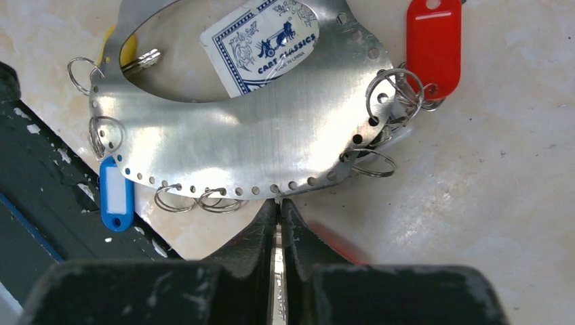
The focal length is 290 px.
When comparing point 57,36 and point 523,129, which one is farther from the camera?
point 57,36

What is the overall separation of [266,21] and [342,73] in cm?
4.4

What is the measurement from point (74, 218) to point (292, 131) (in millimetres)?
171

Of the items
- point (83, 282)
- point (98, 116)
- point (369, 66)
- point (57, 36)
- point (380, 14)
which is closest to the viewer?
point (83, 282)

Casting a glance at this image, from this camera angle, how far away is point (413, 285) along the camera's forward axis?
0.03 m

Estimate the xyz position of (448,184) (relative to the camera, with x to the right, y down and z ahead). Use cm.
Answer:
(7.5, 0.9, 13.7)

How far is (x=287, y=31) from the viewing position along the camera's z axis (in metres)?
0.13

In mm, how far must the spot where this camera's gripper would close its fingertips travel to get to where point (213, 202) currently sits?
44

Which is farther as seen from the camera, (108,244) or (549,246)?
(108,244)

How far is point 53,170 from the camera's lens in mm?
201

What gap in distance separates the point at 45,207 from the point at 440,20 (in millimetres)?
267

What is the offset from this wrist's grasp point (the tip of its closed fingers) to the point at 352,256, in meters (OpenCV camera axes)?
(0.038, 0.027, 0.003)

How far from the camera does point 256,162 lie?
137 mm

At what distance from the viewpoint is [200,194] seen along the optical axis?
15.1 centimetres

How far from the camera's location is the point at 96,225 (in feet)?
0.64

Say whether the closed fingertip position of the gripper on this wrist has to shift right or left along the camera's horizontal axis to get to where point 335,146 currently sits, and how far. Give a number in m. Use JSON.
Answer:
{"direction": "right", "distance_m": 0.024}

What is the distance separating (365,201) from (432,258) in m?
0.04

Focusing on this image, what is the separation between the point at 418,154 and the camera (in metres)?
0.14

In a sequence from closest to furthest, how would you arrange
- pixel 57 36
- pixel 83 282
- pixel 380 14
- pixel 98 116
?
pixel 83 282 < pixel 380 14 < pixel 98 116 < pixel 57 36

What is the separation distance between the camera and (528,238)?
0.13 meters

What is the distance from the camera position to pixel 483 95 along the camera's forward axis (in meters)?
0.13

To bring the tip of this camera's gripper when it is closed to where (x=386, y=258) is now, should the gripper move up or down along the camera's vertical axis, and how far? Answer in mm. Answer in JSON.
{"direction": "down", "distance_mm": 27}

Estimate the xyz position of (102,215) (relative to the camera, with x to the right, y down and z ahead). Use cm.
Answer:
(-11.9, 3.3, 18.7)

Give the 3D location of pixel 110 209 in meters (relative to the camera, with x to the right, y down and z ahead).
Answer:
(-0.114, 0.029, 0.186)

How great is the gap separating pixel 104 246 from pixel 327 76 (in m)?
0.18

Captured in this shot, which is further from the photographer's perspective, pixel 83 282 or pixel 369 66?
pixel 369 66

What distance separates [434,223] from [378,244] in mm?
28
